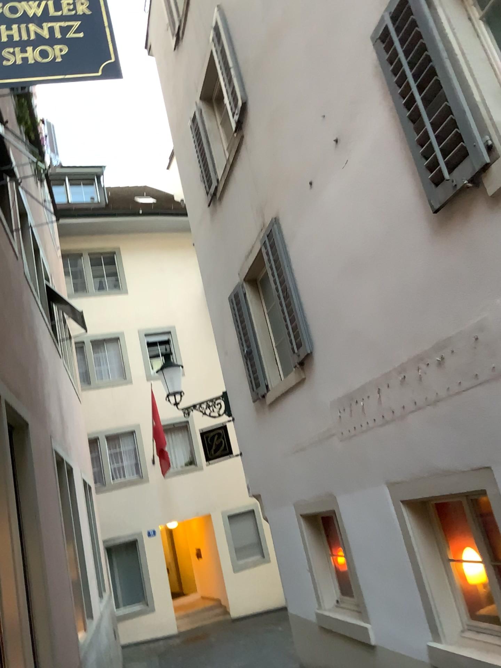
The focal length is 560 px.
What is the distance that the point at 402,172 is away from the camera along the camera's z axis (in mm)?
3758

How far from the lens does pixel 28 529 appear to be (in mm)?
4164

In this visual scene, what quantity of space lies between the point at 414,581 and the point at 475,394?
1.79 metres

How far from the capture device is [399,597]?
14.9 ft

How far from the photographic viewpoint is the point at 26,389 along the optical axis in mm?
4652

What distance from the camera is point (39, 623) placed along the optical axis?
170 inches

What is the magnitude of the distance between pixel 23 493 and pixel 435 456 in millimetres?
2968

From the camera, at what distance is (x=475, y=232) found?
3.17 metres

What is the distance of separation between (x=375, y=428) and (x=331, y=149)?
2.35m

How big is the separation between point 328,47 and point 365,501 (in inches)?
149

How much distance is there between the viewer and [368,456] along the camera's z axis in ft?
15.5

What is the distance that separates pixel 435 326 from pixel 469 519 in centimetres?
140

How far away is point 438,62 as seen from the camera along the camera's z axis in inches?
126

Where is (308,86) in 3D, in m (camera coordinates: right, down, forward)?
(0.52, -2.13, 4.93)

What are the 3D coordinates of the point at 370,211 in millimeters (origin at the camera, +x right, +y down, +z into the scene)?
(916, -873, 4203)

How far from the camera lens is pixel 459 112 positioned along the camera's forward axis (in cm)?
308

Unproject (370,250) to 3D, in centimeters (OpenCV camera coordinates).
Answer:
(93, -59, 428)
